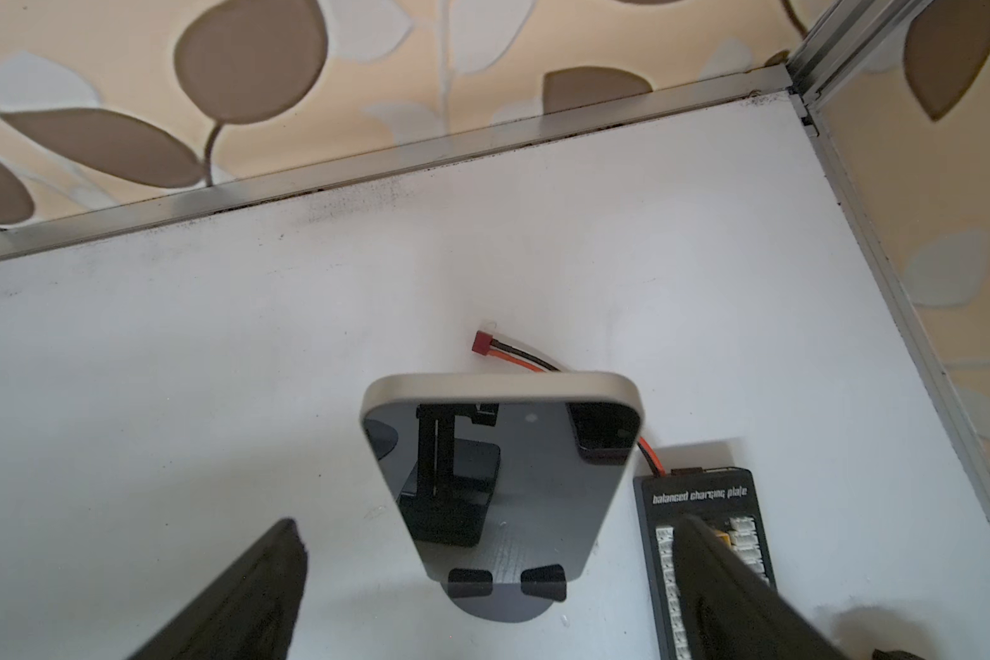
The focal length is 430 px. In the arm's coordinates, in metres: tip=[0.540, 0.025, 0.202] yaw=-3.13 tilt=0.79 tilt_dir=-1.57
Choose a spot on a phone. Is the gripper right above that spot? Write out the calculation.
Phone: pixel (523, 456)
Going straight down, the gripper lands at: (483, 514)
Error right in the image ≈ 0.010 m
Error up in the image ≈ 0.016 m
Image right, in the arm's axes = (cos(yaw), sin(yaw)) = (cos(-3.13), sin(-3.13)) = (-1.000, -0.012)
Image up, in the arm's axes = (-sin(yaw), cos(yaw)) = (0.012, -1.000)
Move = error right · image right + error up · image up = 0.010 · (-1.000, -0.012) + 0.016 · (0.012, -1.000) = (-0.010, -0.016) m
New position = tip + move = (0.540, 0.025) + (-0.010, -0.016) = (0.530, 0.009) m
Length of the move = √((-0.010)² + (-0.016)²) = 0.019 m
Lined up (within 0.02 m)? 0.019 < 0.02, so yes
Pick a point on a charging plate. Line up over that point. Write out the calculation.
Charging plate: pixel (697, 497)
Going straight down, the gripper lands at: (483, 514)
Error right in the image ≈ 0.126 m
Error up in the image ≈ -0.007 m (measured in the arm's xy plane; from this camera angle, the point appears above the landing spot)
Image right, in the arm's axes = (cos(yaw), sin(yaw)) = (cos(-3.13), sin(-3.13)) = (-1.000, -0.012)
Image up, in the arm's axes = (-sin(yaw), cos(yaw)) = (0.012, -1.000)
Move = error right · image right + error up · image up = 0.126 · (-1.000, -0.012) + (-0.007) · (0.012, -1.000) = (-0.126, 0.005) m
New position = tip + move = (0.540, 0.025) + (-0.126, 0.005) = (0.414, 0.030) m
Length of the move = √((-0.126)² + 0.005²) = 0.126 m
Lined up before moving (within 0.02 m)? 0.126 ≥ 0.02, so no
